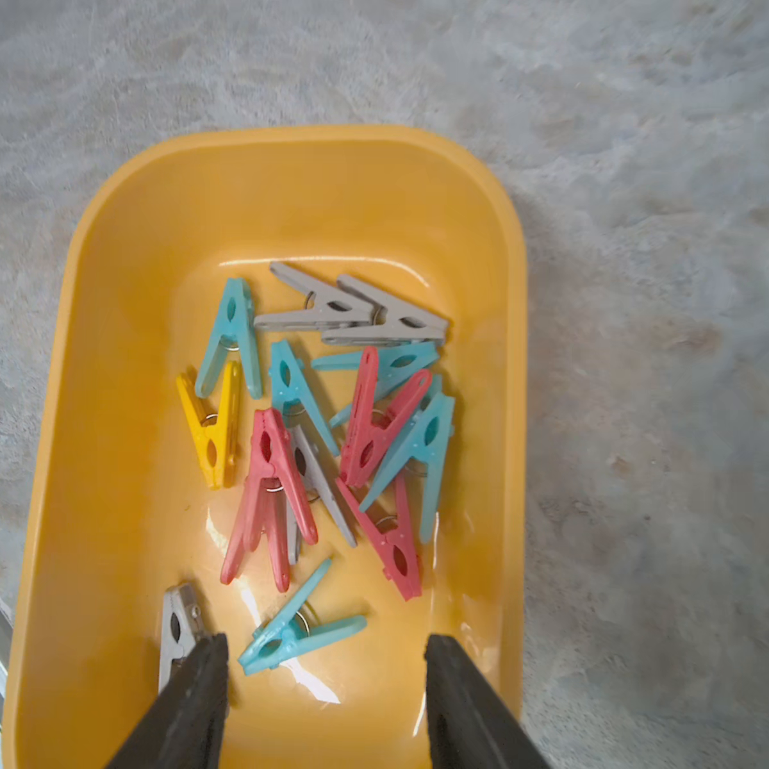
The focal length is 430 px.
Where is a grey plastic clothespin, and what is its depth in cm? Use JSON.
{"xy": [337, 311], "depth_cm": 19.8}
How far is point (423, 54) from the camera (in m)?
0.23
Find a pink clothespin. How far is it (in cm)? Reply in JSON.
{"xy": [366, 444], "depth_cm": 18.4}
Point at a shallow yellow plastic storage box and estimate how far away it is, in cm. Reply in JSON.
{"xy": [375, 204], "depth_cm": 17.9}
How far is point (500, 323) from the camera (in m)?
0.14
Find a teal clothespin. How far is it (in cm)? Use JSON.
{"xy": [234, 318], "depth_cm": 20.3}
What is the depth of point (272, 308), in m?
0.21
